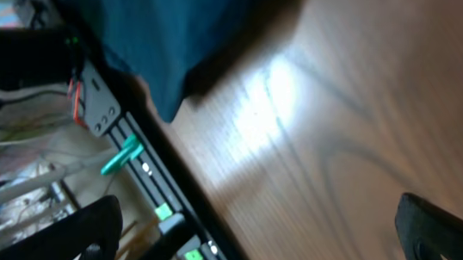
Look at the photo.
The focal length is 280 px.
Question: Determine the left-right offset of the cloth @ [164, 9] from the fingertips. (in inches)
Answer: left by 2.4

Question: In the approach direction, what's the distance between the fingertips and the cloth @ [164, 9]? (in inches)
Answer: 4.9

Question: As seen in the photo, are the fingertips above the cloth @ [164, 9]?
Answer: no

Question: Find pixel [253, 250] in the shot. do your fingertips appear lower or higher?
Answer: higher

